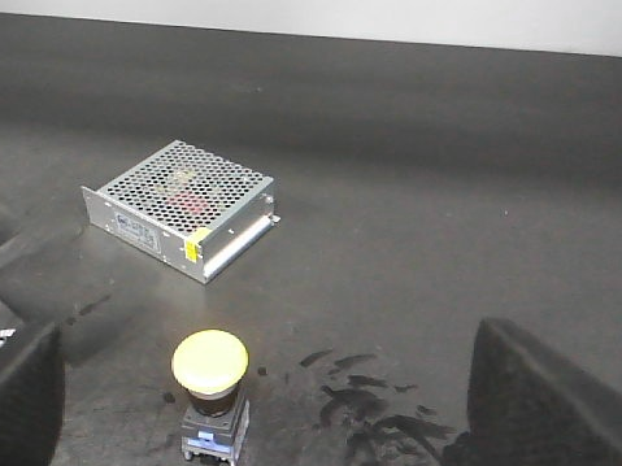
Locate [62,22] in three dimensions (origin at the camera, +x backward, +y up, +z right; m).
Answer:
(-0.873, 0.294, -0.345)

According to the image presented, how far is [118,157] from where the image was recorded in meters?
0.61

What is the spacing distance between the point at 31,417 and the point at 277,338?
34.7cm

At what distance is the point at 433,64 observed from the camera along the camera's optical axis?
785 mm

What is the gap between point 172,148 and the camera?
556 millimetres

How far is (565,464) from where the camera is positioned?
9.3cm

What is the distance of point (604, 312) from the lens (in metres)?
0.47

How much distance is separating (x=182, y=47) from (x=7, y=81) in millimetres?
216

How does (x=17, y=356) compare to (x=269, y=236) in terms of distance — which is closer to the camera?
(x=17, y=356)

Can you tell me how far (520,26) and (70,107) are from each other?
1.789 feet

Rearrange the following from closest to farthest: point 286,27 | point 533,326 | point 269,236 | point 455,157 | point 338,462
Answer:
1. point 338,462
2. point 533,326
3. point 269,236
4. point 455,157
5. point 286,27

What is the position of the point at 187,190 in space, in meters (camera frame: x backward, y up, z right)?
(-0.511, 0.034, -0.099)

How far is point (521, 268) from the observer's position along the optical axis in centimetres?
50.7

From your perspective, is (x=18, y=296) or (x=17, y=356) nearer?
(x=17, y=356)

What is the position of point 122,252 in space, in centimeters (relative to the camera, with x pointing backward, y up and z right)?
(-50.9, -1.6, -15.1)

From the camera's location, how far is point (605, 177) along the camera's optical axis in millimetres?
606

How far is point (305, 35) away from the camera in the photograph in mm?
850

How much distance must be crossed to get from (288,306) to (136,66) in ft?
1.45

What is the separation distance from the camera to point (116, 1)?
0.87 m

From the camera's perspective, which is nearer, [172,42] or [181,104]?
[181,104]

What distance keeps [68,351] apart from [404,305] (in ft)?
0.78

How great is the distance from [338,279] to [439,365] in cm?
10.0

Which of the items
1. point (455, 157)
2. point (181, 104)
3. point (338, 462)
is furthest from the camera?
point (181, 104)
